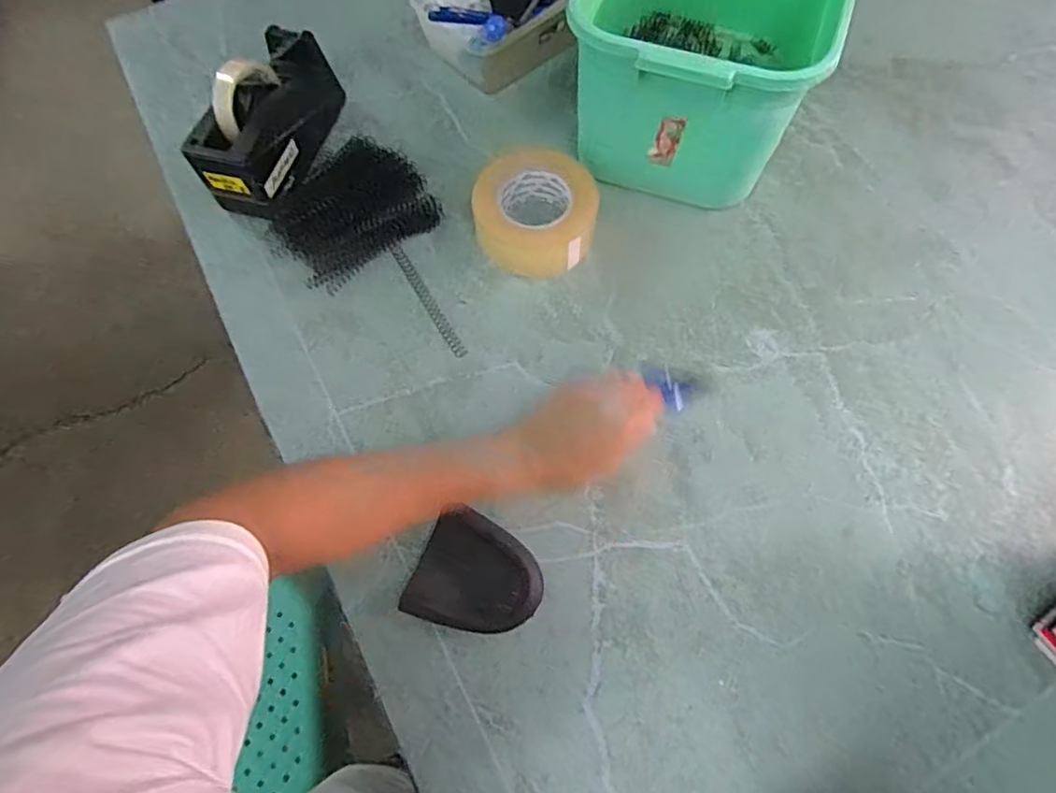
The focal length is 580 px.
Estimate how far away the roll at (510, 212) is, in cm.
63.0
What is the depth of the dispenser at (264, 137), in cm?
65.0
